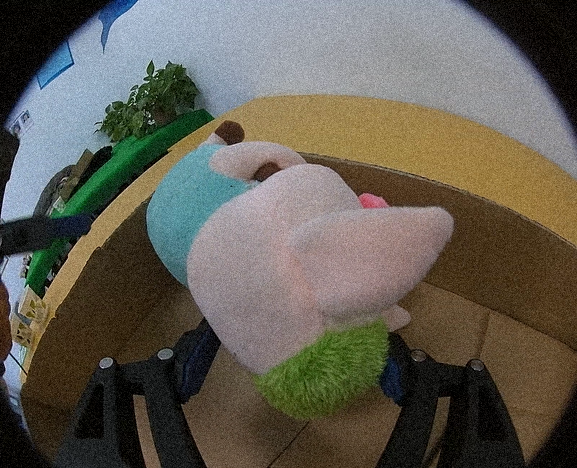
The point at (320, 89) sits 566 mm from the camera.
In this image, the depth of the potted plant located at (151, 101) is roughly 675 mm.
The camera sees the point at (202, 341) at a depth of 81 mm.
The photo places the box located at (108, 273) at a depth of 136 mm.
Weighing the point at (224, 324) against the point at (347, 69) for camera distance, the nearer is the point at (224, 324).
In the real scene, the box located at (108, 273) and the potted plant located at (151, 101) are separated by 982 mm, point to point.
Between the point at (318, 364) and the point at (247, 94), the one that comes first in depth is the point at (318, 364).
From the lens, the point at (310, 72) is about 530 mm away.
